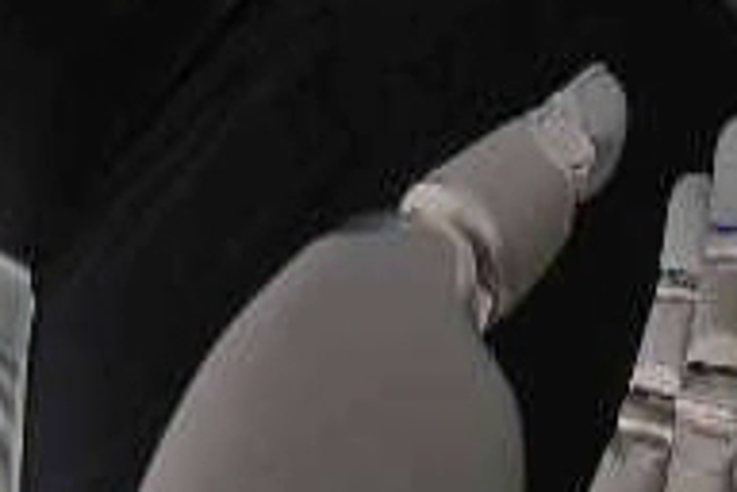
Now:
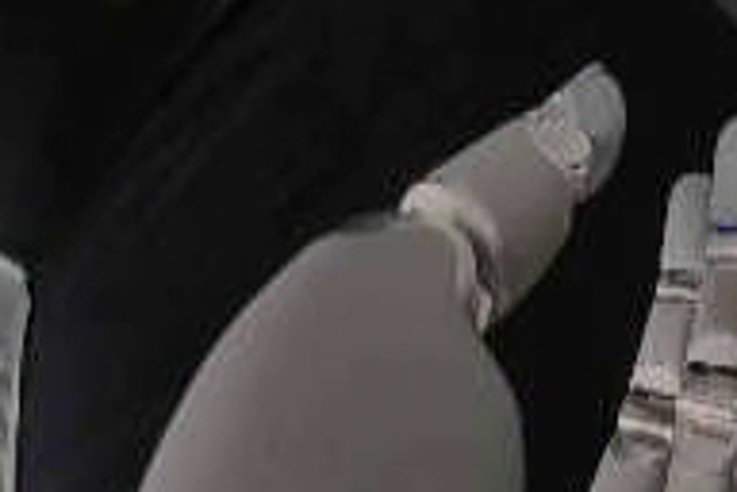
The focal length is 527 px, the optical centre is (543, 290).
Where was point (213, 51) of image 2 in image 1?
[216, 51]
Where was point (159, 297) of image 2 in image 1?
[162, 298]
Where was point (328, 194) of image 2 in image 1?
[331, 194]
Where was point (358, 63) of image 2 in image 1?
[362, 63]
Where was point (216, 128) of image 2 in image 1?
[220, 128]
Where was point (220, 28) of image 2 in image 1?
[223, 28]
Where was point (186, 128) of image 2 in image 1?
[189, 128]
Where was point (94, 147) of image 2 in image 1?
[97, 148]
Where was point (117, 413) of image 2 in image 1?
[120, 413]
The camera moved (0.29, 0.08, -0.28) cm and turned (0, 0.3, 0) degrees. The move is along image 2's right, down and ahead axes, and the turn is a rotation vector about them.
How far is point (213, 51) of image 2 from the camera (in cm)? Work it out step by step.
In image 1: (216, 51)
Lens distortion: too large to triangulate
Estimated depth ≈ 142.0 cm
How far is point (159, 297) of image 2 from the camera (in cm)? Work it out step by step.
In image 1: (162, 298)
Lens distortion: too large to triangulate
Estimated depth ≈ 115.5 cm
